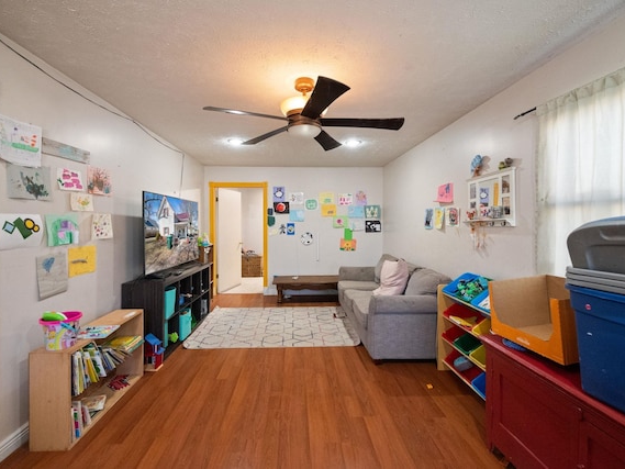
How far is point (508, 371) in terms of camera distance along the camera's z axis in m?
1.50

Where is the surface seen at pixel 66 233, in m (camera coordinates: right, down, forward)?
(-1.74, -0.01, 1.84)

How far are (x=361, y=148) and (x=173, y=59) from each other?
8.50 feet

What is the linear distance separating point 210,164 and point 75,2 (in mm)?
3439

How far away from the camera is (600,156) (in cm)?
150

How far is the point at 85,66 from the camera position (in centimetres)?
175

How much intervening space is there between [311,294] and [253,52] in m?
3.75

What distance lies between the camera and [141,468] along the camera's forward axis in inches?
57.1

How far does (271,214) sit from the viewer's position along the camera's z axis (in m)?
4.89

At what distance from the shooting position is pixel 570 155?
1666mm

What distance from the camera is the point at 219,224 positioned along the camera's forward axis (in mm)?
4950

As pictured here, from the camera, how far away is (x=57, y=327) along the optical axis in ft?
5.15

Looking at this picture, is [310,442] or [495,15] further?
[310,442]

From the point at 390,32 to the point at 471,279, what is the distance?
1932mm

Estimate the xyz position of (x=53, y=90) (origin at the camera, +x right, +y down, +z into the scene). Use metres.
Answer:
(-1.74, -0.97, 1.75)

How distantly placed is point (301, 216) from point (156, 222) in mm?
2647

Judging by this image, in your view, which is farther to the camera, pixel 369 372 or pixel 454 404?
pixel 369 372

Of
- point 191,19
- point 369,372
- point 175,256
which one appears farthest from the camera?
point 175,256

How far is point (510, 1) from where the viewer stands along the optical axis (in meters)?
1.32

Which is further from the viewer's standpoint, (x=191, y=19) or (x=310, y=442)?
(x=310, y=442)

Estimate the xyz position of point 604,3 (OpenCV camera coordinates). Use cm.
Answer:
(138, -109, 135)

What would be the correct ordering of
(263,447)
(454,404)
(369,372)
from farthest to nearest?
1. (369,372)
2. (454,404)
3. (263,447)

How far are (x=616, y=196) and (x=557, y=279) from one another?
1.74 ft
